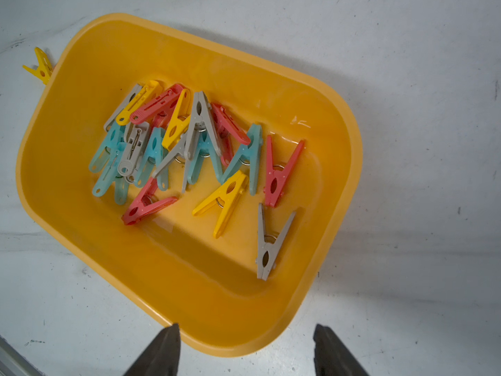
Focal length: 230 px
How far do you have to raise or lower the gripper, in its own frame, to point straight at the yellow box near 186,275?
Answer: down 2.0in
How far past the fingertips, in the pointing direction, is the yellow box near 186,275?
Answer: around 3.6in
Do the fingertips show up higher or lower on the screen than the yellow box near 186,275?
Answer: lower
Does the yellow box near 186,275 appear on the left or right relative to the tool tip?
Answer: left
